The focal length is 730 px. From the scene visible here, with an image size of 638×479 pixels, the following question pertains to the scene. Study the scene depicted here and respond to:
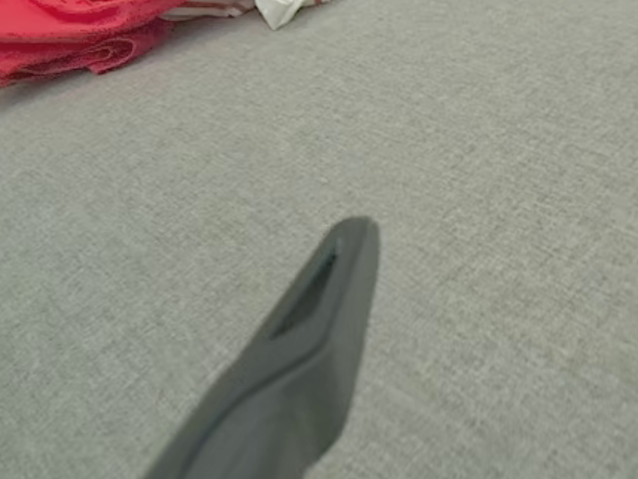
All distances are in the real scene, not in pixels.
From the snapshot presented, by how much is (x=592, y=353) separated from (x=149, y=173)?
0.653 feet

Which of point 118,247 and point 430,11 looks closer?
point 118,247

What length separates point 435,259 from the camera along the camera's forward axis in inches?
8.16

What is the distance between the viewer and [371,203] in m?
0.239

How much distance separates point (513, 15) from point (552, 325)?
19.7cm

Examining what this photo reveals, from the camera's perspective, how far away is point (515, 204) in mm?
212

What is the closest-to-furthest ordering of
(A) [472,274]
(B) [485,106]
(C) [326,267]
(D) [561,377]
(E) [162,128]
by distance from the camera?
(C) [326,267], (D) [561,377], (A) [472,274], (B) [485,106], (E) [162,128]

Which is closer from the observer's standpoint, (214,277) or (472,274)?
(472,274)

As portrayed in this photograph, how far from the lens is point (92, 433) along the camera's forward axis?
21.3 centimetres

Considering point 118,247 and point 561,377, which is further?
point 118,247

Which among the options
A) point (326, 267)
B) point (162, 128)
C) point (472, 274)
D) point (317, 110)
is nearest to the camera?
point (326, 267)

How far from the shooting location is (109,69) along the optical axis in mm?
415

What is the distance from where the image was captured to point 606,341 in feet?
0.534

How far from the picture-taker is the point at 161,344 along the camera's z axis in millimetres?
226

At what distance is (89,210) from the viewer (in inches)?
11.86

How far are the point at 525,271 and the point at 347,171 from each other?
8.8cm

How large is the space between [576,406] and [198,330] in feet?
0.374

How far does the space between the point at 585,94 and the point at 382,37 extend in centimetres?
12.0

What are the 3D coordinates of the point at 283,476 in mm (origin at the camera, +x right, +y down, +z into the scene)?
(-3, 24, 77)

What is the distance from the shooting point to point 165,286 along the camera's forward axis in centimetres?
24.6

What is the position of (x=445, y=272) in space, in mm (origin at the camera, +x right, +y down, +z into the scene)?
(35, 9, 202)

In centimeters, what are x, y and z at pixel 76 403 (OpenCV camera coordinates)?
(-6.3, 4.4, 22.4)

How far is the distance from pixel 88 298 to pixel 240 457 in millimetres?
194
